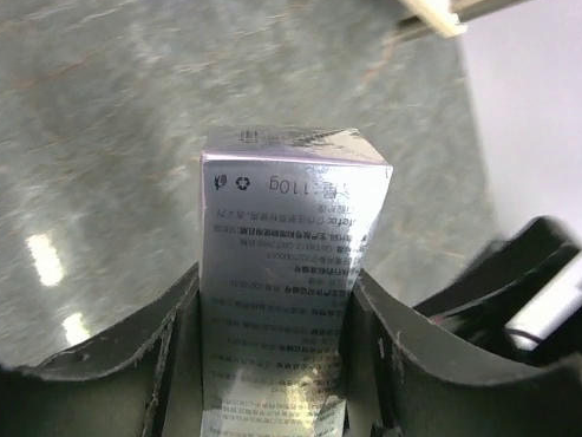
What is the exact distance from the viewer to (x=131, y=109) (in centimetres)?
29.9

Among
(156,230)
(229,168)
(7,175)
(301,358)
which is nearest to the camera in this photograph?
(229,168)

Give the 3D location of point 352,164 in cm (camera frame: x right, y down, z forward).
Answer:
(1.4, -1.2, 10.5)

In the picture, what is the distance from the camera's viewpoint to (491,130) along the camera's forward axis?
0.666m

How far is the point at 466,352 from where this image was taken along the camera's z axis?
0.249ft

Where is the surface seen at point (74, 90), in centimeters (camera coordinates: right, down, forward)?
(-13.0, -7.7, 27.4)

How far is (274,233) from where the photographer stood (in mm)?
110

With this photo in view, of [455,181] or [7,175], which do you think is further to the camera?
[455,181]

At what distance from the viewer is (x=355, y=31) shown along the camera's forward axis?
0.467 meters

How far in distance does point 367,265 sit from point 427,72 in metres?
0.261

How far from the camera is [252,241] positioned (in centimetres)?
11.1

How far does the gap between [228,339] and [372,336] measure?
46 mm

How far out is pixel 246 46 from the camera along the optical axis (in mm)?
367

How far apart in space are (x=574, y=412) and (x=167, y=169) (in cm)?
30.6

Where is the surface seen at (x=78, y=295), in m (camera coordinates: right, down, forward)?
(-0.127, 0.046, 0.273)

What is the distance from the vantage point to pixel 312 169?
0.105 metres

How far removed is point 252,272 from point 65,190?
0.657ft

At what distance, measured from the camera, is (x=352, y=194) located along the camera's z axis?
10.7 cm

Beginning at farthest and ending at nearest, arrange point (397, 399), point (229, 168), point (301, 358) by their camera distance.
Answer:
point (301, 358) → point (229, 168) → point (397, 399)

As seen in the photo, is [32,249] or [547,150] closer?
[32,249]

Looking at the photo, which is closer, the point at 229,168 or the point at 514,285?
the point at 229,168

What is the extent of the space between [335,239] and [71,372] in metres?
0.065

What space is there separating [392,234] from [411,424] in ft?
1.490
